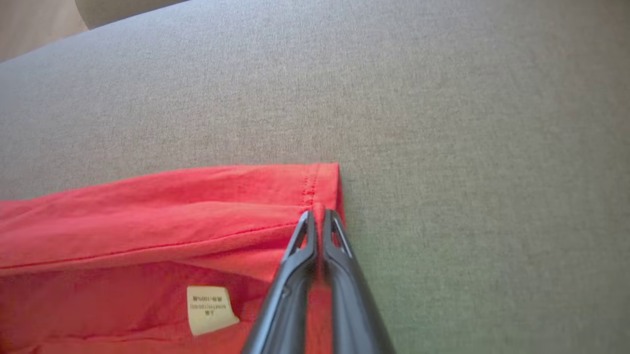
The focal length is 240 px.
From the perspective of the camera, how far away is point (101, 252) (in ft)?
0.45

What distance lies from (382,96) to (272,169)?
0.10 metres

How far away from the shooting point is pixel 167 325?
155 mm

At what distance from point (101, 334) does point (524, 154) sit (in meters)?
0.30

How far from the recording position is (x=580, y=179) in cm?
13.7

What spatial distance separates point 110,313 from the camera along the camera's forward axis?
16.0 centimetres

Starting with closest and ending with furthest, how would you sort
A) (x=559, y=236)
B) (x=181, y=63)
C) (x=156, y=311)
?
(x=559, y=236)
(x=156, y=311)
(x=181, y=63)

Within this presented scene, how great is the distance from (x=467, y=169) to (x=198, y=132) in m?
0.20

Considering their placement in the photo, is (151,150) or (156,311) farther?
(151,150)

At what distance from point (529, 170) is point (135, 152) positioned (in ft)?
0.98

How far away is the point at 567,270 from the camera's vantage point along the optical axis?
128 mm

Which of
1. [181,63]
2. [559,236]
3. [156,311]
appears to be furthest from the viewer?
[181,63]

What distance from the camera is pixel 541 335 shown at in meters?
0.12

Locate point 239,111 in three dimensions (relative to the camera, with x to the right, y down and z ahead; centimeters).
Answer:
(-6.3, -7.1, 20.0)

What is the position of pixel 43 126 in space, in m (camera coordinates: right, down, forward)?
(-0.240, -0.062, 0.202)

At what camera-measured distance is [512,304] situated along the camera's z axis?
130mm

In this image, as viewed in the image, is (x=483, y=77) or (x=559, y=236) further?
(x=483, y=77)

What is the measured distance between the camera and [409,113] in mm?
169

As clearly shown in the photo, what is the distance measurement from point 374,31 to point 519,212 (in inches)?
6.76

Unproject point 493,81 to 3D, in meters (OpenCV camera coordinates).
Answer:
(0.123, -0.080, 0.164)

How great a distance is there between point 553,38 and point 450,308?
0.21 metres

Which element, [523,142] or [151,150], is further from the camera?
[151,150]

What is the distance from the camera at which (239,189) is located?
15.6cm
